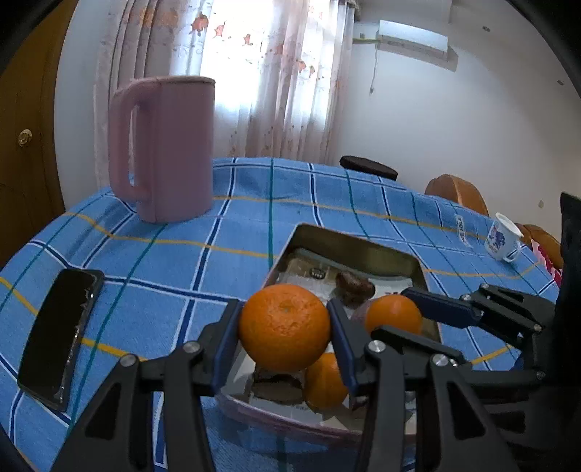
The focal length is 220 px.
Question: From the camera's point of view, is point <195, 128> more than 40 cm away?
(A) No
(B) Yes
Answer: A

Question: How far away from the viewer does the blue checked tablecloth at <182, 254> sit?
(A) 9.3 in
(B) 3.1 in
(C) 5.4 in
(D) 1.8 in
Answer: A

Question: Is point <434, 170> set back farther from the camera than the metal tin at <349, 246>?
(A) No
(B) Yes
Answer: B

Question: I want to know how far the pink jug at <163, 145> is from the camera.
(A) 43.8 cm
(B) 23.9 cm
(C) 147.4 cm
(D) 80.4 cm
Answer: B

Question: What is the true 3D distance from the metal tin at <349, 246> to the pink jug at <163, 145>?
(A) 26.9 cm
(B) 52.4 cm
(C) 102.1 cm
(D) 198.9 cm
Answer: A

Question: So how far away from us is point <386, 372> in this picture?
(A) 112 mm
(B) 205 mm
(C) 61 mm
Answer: C

